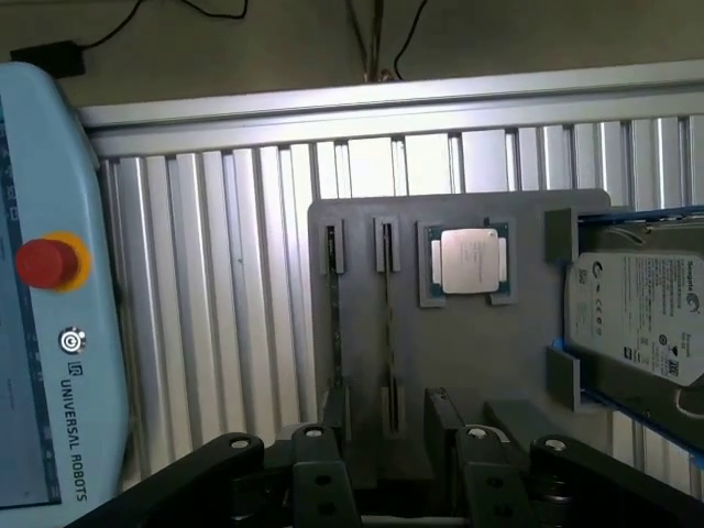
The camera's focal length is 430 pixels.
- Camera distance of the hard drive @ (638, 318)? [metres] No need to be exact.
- Roughly 0.22 m from the viewpoint.
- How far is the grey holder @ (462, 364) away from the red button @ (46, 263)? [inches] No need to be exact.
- Somewhere around 10 in.
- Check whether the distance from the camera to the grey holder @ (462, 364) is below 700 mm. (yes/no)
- yes
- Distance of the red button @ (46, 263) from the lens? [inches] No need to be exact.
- The red button @ (46, 263) sits about 10 in away.
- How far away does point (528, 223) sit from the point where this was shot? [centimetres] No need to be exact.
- Its depth is about 29 cm.
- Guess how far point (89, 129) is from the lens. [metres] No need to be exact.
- Its depth is about 0.30 m.
